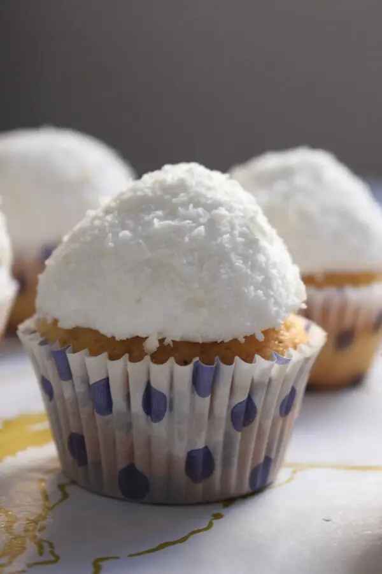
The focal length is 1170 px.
### the spot at pixel (16,370) or the frosted cupcake at (172,342) nearer to camera
the frosted cupcake at (172,342)

### Which is the closer of the two, the polka dot cupcake liner at (171,421) or the spot at pixel (318,392)?
the polka dot cupcake liner at (171,421)

### Estimate the distance from the camera to the white frosting dome at (172,263). [inches]
about 10.1 inches

